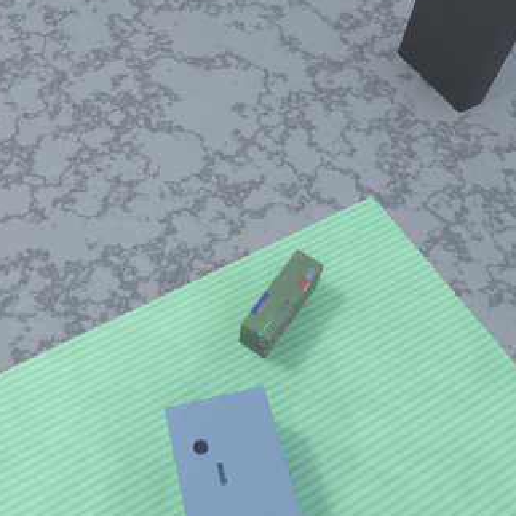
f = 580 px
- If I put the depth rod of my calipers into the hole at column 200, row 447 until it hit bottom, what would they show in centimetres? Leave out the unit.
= 1.5
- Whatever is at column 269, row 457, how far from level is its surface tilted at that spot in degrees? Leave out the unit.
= 0
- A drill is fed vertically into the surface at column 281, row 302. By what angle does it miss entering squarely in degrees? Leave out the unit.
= 1
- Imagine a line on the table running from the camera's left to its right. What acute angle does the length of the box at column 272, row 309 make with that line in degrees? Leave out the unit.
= 57
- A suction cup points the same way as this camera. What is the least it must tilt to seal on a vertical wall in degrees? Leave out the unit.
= 59
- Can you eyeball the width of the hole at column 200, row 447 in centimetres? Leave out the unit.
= 1.2
